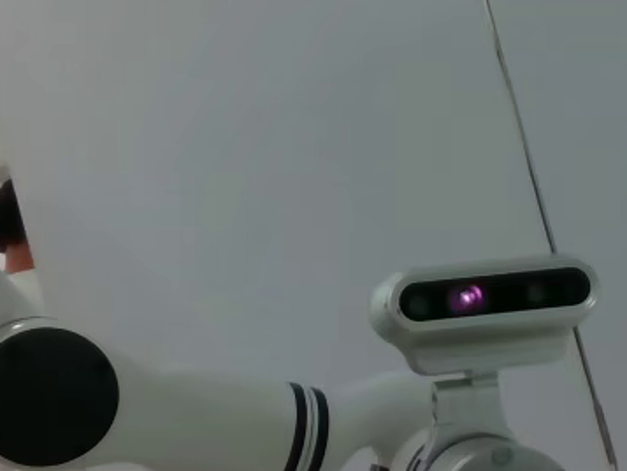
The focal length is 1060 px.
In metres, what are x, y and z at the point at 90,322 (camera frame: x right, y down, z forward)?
(-0.175, 0.069, 0.862)

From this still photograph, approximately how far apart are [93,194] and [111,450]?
1.362ft

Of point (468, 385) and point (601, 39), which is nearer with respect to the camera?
point (468, 385)

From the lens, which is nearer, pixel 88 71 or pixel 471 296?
pixel 471 296

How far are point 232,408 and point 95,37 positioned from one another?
447 mm

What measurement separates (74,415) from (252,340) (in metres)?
0.373

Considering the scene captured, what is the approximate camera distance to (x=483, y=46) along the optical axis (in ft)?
2.628

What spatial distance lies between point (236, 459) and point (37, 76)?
18.37 inches

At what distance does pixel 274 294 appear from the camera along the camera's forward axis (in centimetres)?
83.1

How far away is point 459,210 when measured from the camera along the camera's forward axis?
31.57 inches

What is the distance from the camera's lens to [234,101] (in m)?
0.840

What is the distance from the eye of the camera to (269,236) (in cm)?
83.2

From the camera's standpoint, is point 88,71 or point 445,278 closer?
point 445,278

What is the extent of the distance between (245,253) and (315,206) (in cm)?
6.7

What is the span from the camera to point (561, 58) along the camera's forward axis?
2.595ft

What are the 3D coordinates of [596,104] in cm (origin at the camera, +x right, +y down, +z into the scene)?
(21.1, -9.8, 78.5)

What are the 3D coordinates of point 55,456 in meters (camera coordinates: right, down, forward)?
(-0.109, 0.094, 0.463)

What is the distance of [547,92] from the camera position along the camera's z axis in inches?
31.20

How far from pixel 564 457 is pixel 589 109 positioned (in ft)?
0.863

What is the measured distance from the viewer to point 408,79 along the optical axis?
81.2 centimetres

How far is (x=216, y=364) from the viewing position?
2.756 feet
